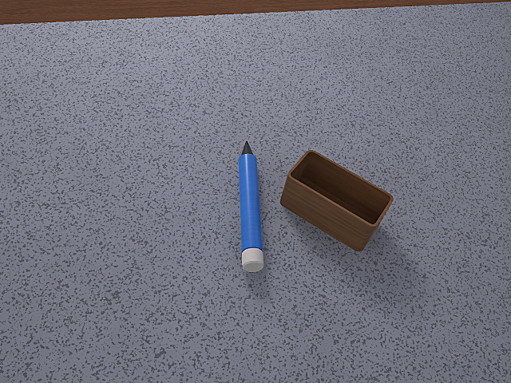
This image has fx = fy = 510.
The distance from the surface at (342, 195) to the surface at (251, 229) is 3.3 in.
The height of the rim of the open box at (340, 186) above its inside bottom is 1.2 in.
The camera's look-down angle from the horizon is 51 deg.
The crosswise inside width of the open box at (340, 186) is 1.3 in.
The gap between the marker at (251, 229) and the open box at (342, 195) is 0.7 in.
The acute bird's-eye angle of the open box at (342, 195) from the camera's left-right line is 34 deg.
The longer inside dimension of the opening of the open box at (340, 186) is 2.7 in.
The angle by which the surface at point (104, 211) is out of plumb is 90 deg.
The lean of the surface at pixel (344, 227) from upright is 0 deg.
